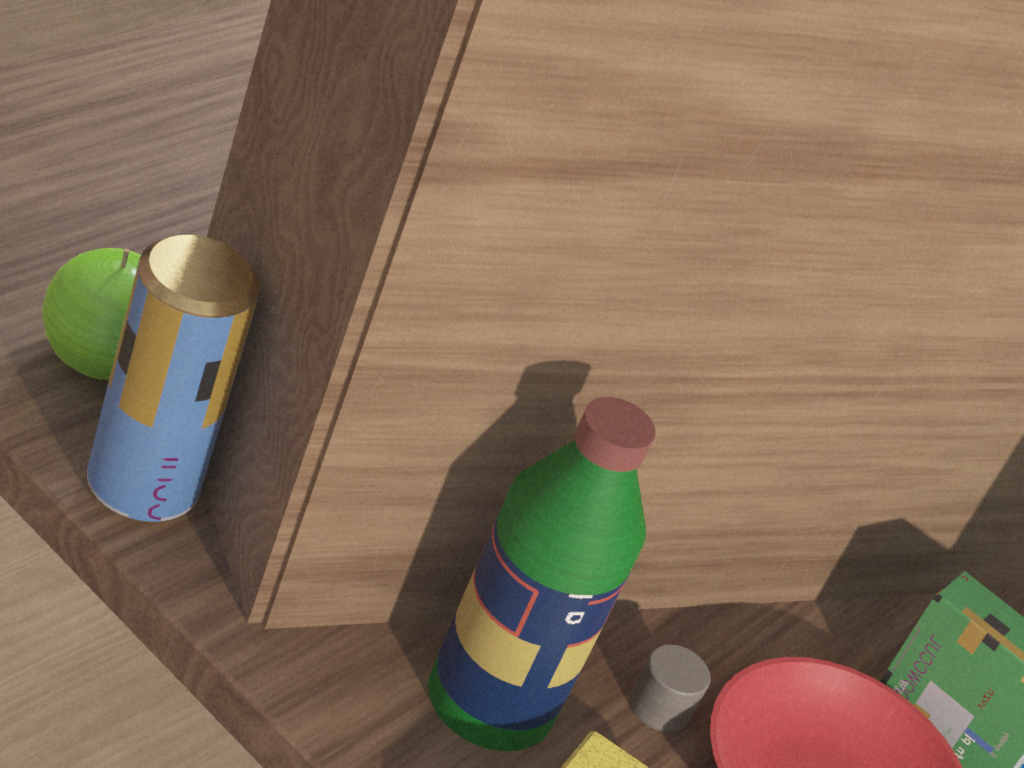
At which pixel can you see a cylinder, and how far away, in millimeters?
(669, 688), 918 millimeters

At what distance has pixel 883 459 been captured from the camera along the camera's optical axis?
971 mm

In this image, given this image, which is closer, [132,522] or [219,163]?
[132,522]

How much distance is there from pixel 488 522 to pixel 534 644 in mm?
75

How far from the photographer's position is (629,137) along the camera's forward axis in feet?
2.532

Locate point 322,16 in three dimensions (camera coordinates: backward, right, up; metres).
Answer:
(-0.824, -0.077, 0.149)

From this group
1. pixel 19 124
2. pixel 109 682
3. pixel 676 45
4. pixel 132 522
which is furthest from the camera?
pixel 109 682

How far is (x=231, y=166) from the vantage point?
3.045ft

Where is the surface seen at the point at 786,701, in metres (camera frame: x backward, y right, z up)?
(-0.959, 0.130, -0.150)

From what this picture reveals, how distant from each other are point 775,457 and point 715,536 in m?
0.054

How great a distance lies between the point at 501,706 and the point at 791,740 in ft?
0.515

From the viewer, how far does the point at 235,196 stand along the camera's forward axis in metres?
0.923

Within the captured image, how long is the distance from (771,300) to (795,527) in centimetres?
16.4

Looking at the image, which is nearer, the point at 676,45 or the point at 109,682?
the point at 676,45

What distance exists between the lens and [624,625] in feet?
3.215

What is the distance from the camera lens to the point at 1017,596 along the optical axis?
109.1cm

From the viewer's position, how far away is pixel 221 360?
87.4 cm

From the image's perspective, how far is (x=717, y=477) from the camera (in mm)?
938
